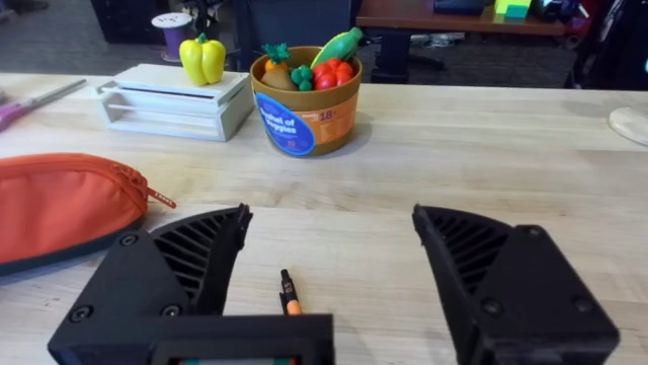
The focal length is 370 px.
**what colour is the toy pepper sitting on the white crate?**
The toy pepper is yellow.

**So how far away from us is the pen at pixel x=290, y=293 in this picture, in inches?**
12.6 in.

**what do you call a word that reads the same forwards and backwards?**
It's called a palindrome.

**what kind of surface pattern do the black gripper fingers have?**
The fingers have a row of parallel ridges or slots.

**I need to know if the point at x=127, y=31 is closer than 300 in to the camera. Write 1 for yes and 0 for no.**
1

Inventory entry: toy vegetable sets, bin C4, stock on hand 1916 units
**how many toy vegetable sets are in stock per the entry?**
The entry lists 1916 units in stock.

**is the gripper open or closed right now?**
Open, fingers spread apart.

